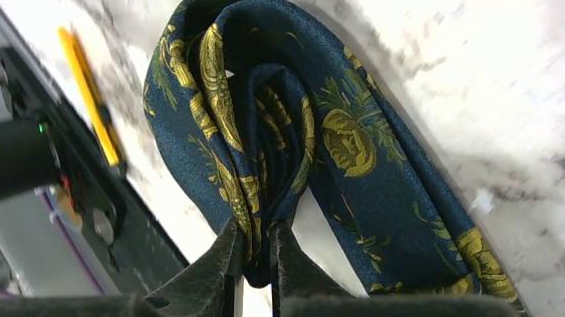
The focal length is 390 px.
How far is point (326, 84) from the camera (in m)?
0.129
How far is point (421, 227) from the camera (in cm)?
12.4
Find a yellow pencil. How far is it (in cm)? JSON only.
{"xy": [98, 112], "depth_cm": 25.8}
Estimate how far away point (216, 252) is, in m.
0.104
